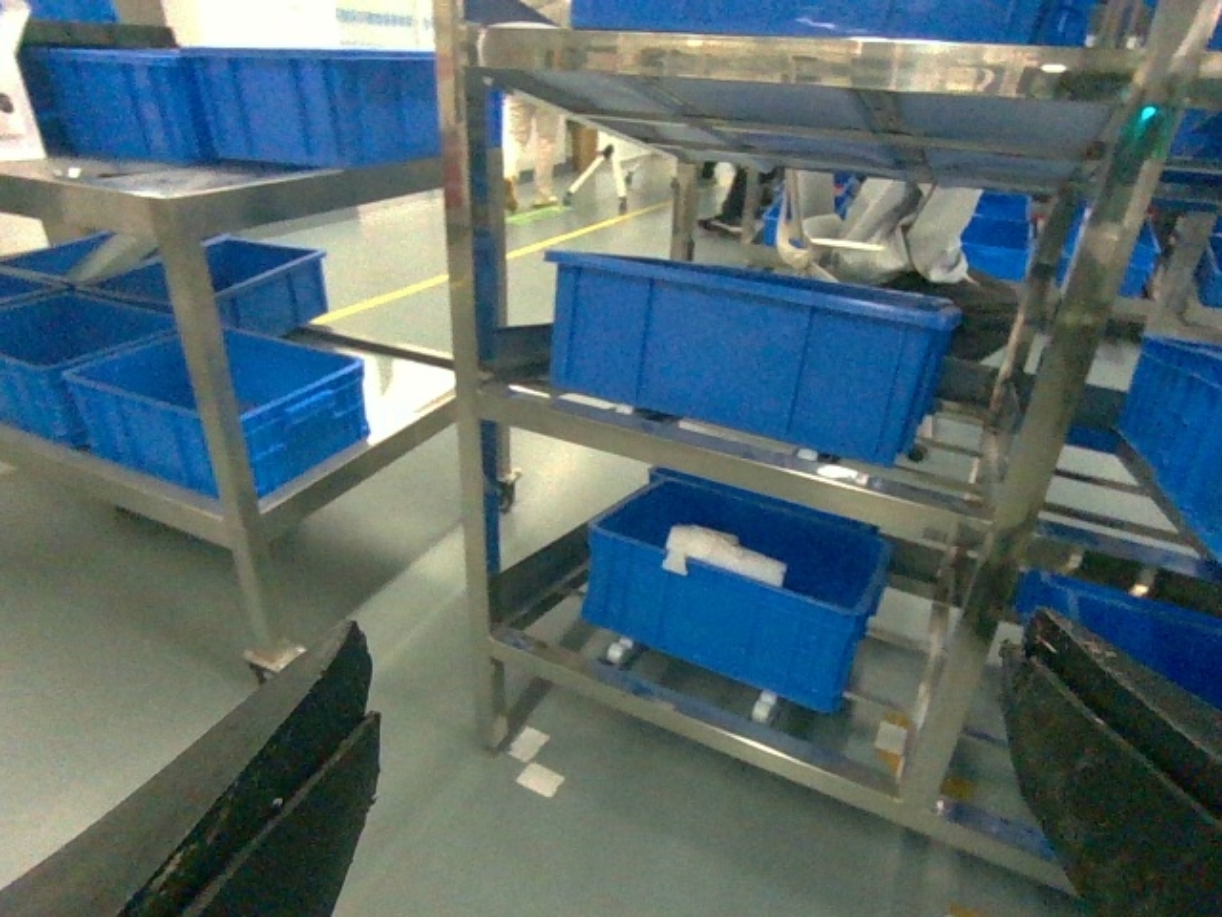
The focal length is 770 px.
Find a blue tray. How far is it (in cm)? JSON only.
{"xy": [787, 640], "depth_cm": 111.0}
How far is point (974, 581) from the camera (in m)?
0.812
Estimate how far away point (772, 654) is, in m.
1.128
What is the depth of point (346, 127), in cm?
124.2
